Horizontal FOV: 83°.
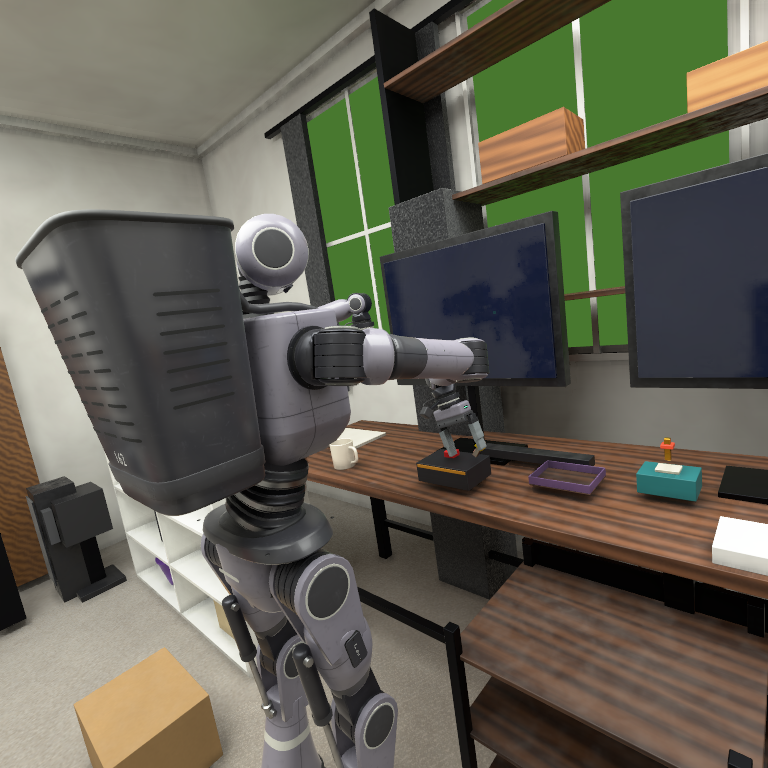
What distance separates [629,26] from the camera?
1443 millimetres

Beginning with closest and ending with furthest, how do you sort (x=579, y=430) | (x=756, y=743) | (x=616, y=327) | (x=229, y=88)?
(x=756, y=743)
(x=616, y=327)
(x=579, y=430)
(x=229, y=88)

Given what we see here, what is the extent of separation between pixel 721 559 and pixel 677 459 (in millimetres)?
540

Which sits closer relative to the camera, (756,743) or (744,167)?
(756,743)

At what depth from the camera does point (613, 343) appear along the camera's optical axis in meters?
1.685

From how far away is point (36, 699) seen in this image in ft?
5.565

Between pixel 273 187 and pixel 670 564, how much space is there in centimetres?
292.1

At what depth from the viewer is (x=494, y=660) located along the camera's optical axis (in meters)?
0.833

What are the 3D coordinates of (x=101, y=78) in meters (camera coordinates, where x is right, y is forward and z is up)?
(-1.492, 2.296, 1.614)

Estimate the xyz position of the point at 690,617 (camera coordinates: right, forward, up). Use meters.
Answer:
(0.612, 0.867, -0.466)

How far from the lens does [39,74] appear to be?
86.31 inches

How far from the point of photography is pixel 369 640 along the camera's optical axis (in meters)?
0.873

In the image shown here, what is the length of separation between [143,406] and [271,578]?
1.376ft

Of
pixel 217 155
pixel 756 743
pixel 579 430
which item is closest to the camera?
pixel 756 743

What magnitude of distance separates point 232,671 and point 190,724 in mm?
424

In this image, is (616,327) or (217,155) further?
(217,155)

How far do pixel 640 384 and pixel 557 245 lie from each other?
44.3 cm

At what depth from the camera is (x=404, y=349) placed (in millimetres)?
764

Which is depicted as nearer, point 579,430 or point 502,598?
point 502,598

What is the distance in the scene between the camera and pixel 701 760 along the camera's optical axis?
61.4 cm

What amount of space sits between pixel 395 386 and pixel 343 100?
156.3cm

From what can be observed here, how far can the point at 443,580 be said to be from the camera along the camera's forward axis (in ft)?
6.707

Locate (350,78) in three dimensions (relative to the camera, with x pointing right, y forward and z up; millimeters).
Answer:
(-168, 2183, 1534)
